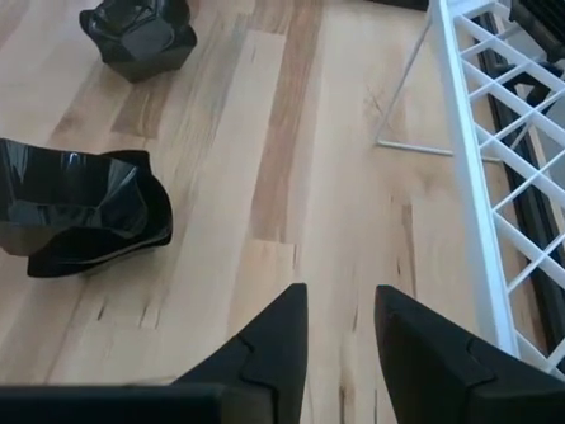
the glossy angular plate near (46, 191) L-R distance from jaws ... Left 16.5 cm
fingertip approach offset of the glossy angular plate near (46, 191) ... 14.1 cm
